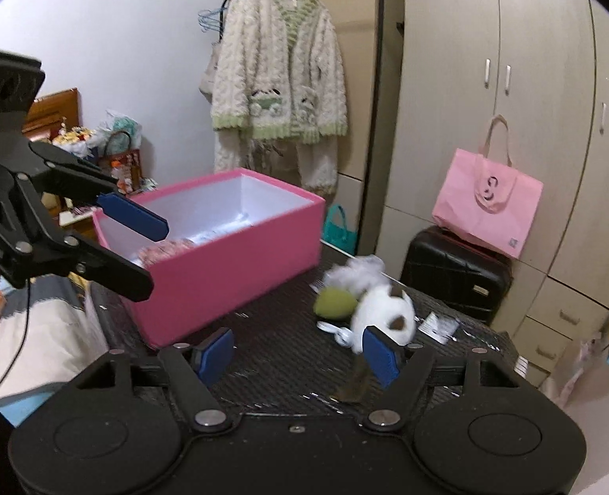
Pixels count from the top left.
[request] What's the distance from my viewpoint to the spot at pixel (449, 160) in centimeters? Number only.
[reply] 91
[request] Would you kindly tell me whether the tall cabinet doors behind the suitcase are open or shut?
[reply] The tall cabinet doors are shut.
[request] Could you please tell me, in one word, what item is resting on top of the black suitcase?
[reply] Bag
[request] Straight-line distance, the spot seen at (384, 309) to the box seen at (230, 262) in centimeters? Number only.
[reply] 18
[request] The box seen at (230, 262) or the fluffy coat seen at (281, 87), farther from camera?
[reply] fluffy coat
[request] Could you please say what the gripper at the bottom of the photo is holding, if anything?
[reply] Nothing
